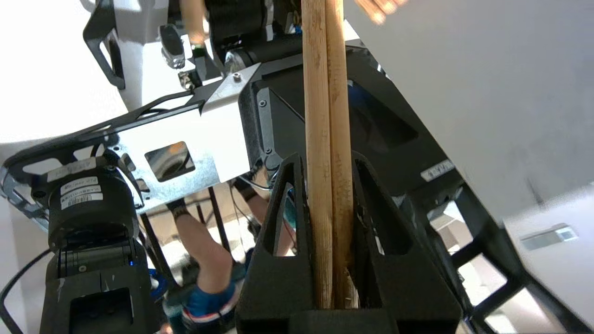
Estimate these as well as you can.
farther target (the point at (203, 308), the point at (154, 311)):
The point at (203, 308)
depth at the point at (201, 119):
370 mm
further back: the point at (206, 286) or the point at (83, 180):
The point at (206, 286)
distance camera to the point at (74, 264):
281 mm
range the point at (74, 264) to the point at (203, 308):
942 mm
